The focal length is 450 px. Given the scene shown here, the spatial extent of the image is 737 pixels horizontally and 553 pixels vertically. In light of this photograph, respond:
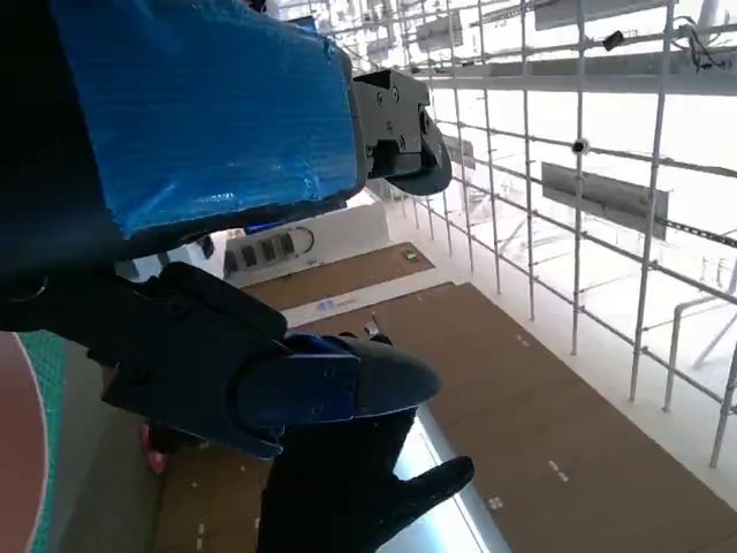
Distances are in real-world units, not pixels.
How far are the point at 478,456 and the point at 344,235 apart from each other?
2955 mm

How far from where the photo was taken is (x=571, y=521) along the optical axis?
1797 mm

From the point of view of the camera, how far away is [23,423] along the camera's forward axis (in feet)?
0.937

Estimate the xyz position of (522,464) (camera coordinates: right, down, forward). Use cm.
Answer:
(71.1, 84.9, 205.5)

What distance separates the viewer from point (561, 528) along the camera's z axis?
1782 millimetres

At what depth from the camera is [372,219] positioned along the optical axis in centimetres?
468.1

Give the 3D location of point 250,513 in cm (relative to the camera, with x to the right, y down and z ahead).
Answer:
(-53.9, 108.2, 207.5)

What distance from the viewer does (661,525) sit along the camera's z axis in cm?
173.0

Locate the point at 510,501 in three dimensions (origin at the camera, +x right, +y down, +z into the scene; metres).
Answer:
(0.614, 0.950, 1.916)

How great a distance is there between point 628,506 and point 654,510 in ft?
0.302

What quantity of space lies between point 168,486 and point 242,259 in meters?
2.737

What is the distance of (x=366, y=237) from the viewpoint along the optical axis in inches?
185.09

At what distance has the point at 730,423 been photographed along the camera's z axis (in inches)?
90.14

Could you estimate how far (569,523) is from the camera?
5.886 feet

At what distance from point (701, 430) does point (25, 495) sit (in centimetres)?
291.1

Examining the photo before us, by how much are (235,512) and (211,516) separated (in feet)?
0.377

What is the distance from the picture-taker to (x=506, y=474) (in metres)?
2.029
